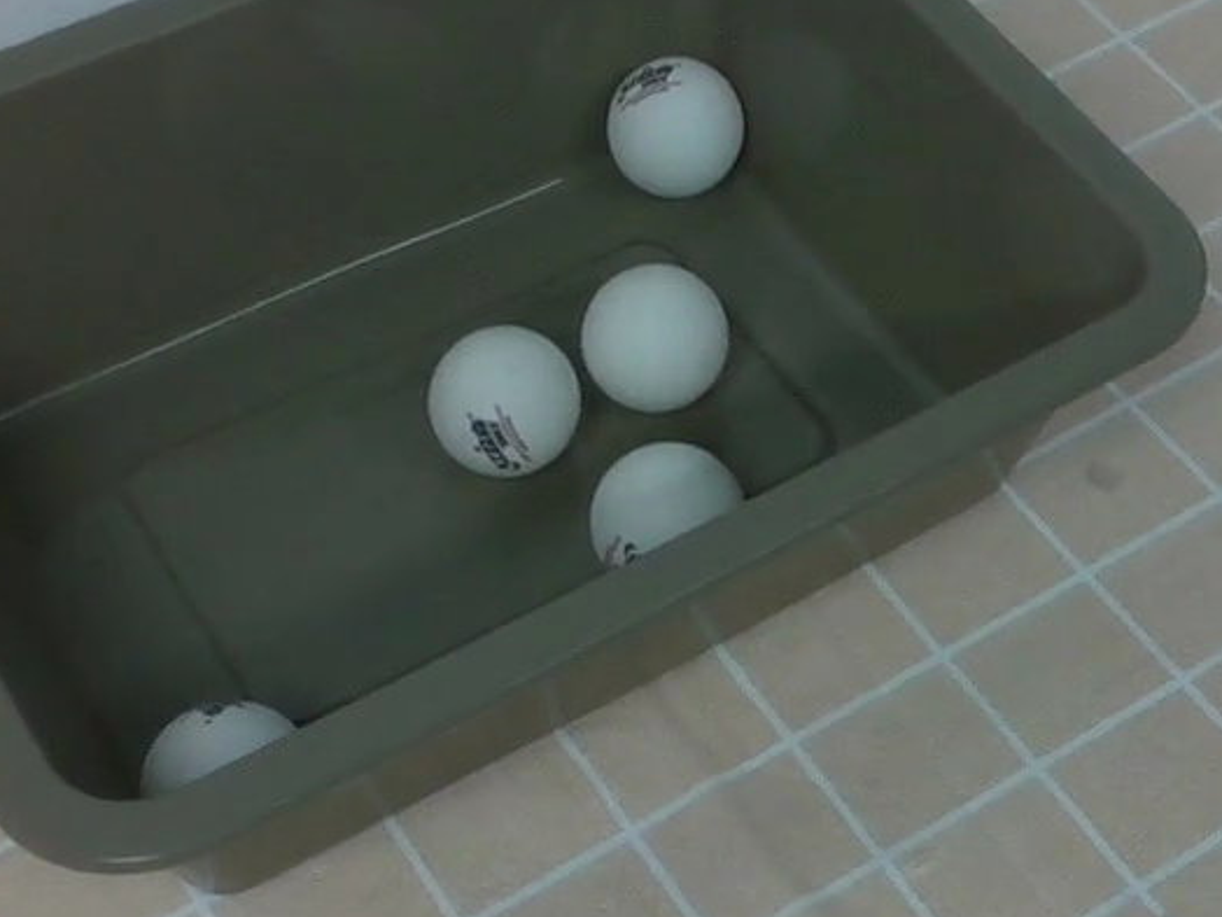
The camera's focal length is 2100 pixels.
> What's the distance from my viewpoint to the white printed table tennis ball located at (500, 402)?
~21.4 inches
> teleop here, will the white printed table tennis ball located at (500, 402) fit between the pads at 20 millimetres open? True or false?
false
